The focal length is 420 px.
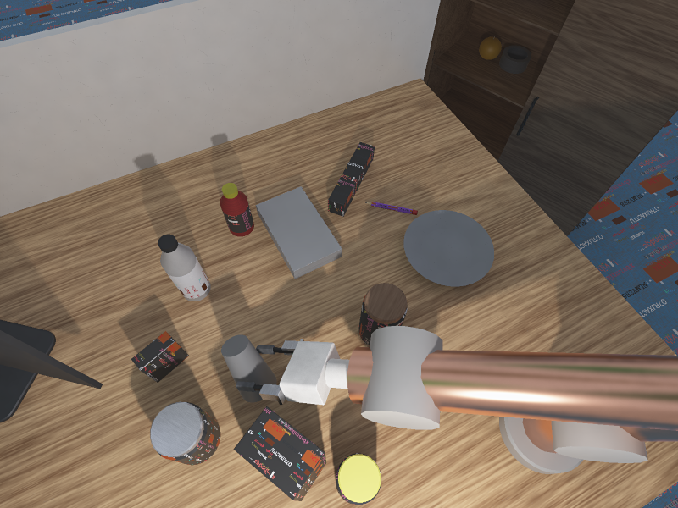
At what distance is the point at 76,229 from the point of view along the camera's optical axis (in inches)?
36.87

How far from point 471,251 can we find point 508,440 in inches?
15.02

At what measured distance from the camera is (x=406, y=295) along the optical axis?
86.5 cm

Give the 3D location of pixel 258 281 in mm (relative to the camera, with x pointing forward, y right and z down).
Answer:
(876, -167, 57)

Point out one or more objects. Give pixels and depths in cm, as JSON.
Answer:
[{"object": "pen", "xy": [392, 207], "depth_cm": 96.6}, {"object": "jar", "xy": [381, 309], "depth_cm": 69.8}, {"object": "cup", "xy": [247, 365], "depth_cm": 66.3}]

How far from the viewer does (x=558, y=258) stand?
36.00 inches

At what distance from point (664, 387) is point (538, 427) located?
0.818 feet

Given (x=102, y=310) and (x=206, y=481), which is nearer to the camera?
(x=206, y=481)

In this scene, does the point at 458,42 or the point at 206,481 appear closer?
the point at 206,481

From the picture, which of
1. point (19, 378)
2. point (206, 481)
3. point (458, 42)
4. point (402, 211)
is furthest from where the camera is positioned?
point (458, 42)

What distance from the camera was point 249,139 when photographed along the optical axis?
1085mm

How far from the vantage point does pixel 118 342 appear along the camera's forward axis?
80.5cm

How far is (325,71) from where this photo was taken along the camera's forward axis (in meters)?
1.05

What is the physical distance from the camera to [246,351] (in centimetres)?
65.7

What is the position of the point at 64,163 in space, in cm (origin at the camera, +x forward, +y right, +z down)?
(92.2, -60.1, -19.8)

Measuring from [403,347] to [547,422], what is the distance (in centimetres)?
26.3

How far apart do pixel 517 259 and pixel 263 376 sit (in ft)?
1.93

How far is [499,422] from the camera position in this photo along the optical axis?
2.408 ft
